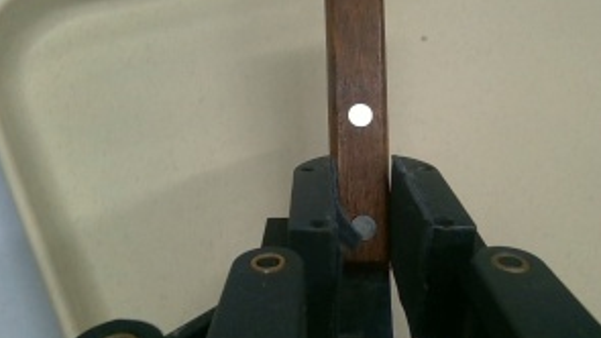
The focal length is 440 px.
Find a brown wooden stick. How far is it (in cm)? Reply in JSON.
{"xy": [357, 41], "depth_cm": 10.0}
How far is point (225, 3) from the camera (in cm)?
15.5
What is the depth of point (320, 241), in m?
0.075
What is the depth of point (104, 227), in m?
0.118
